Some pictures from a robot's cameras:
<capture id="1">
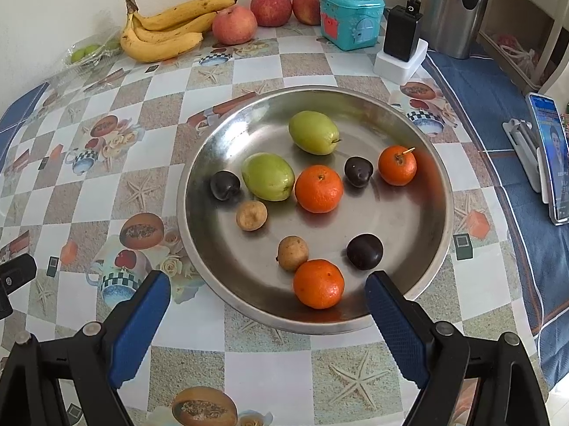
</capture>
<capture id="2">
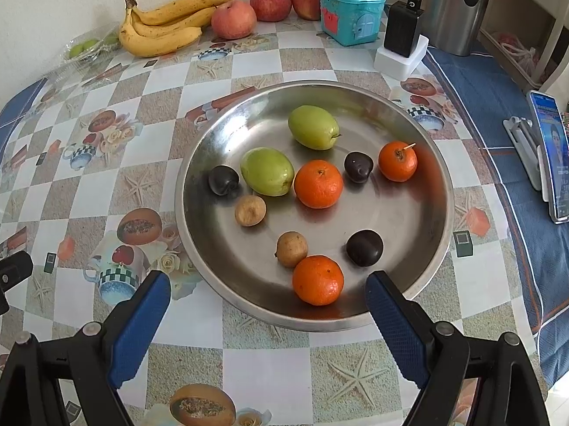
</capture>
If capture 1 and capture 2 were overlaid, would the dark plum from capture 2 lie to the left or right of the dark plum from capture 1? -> right
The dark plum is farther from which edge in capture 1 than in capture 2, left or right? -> right
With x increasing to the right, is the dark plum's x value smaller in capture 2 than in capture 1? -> no
